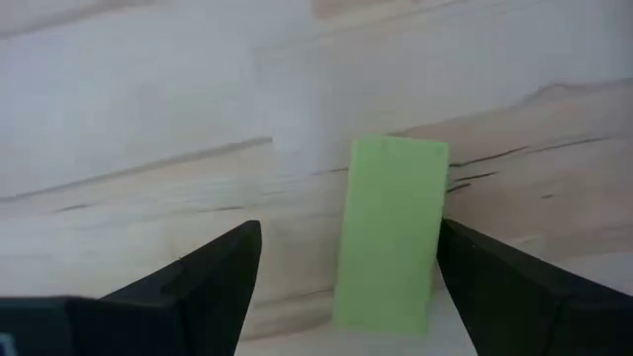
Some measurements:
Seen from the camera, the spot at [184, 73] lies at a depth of 12cm.
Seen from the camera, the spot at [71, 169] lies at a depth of 13cm.
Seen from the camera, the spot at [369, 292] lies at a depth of 10cm.
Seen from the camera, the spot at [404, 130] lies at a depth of 11cm.
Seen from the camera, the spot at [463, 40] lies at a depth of 11cm.
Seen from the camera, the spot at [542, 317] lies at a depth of 6cm.
